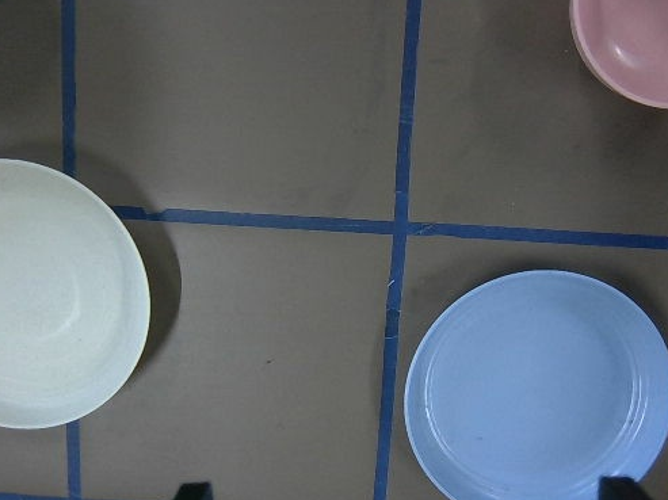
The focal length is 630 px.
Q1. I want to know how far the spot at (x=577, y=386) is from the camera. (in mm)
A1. ~479 mm.

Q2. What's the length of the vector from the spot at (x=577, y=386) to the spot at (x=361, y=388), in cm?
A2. ~16.8 cm.

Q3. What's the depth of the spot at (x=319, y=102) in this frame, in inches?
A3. ~18.1 in.

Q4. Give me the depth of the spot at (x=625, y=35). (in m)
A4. ~0.433 m.

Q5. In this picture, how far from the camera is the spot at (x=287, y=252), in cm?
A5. ~47.6 cm.

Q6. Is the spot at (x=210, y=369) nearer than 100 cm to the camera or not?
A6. Yes.

